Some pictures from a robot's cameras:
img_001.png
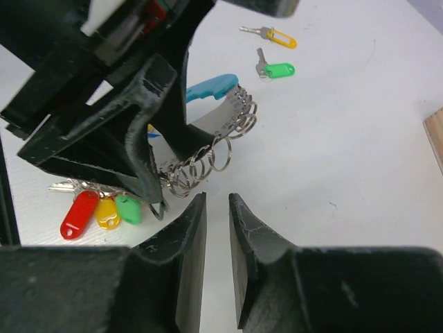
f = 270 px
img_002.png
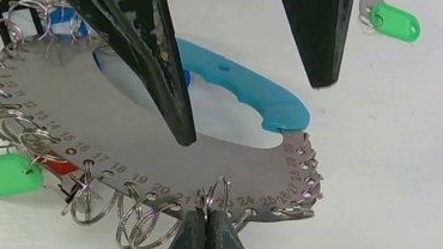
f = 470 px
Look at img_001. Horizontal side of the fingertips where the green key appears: left
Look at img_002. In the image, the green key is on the left.
